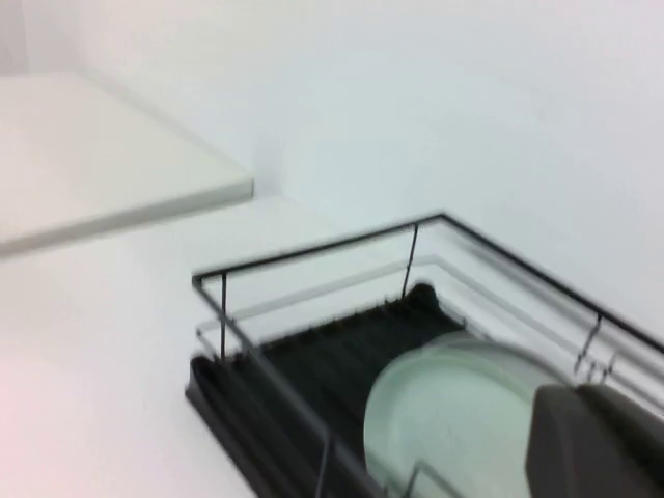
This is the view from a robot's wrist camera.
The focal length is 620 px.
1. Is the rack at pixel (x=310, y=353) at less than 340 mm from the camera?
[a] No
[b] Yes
[a]
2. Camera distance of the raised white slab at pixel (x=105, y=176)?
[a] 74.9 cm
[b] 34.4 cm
[a]
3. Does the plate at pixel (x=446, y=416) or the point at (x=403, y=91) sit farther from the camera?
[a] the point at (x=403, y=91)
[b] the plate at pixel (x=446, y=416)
[a]
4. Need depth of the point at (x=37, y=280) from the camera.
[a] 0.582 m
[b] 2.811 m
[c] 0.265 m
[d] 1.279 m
[a]
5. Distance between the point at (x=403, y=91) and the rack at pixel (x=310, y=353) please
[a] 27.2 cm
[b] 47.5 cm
[a]
